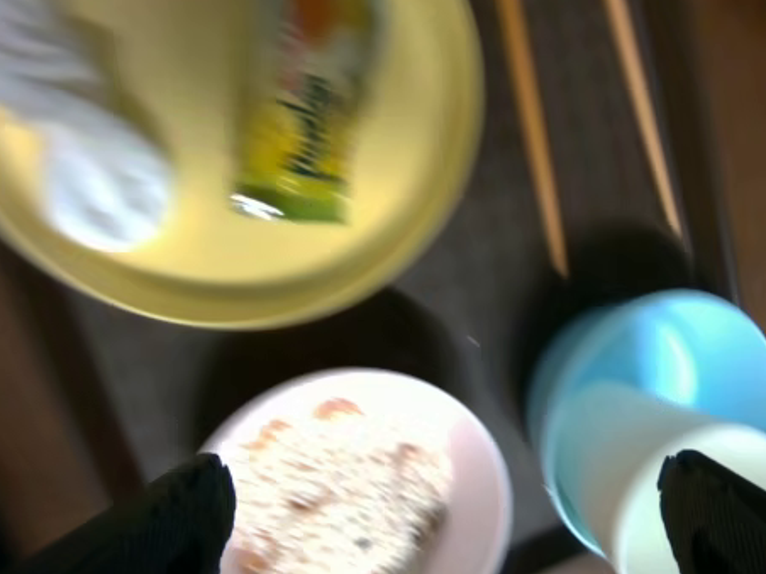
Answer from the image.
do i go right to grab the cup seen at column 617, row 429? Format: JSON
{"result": true}
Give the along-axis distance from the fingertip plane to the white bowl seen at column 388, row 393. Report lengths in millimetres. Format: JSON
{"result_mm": 105}
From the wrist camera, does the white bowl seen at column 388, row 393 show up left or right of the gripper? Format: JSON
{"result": "left"}
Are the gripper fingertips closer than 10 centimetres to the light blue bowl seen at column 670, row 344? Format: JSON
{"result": false}
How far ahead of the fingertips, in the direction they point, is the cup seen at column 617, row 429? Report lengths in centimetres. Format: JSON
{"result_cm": 9.4}
